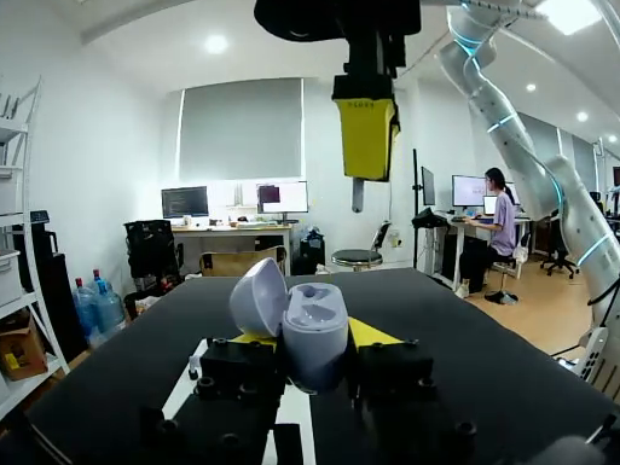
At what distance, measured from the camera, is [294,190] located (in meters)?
2.680

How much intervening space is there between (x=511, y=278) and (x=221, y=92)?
13.818ft

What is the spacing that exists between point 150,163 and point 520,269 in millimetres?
4624

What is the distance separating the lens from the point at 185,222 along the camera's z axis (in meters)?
2.448

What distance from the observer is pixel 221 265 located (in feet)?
4.437

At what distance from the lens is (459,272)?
2.122 meters

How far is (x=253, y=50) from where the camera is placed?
6.694 feet

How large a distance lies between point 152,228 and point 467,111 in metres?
3.921

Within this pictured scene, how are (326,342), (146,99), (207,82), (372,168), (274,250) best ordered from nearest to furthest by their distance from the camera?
(326,342)
(372,168)
(274,250)
(146,99)
(207,82)

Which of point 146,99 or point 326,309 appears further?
point 146,99

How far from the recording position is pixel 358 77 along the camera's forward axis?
0.096 m

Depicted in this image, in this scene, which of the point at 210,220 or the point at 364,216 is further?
the point at 364,216

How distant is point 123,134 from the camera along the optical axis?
201.5cm

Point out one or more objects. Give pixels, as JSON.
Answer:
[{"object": "lid", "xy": [259, 298]}]

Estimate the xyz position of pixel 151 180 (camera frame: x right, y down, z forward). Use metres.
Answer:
(-1.932, -0.614, 2.625)

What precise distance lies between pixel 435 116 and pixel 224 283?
10.498 ft

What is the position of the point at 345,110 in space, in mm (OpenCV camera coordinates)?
(15, -54, 104)

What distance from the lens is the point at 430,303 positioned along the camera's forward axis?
0.464 meters
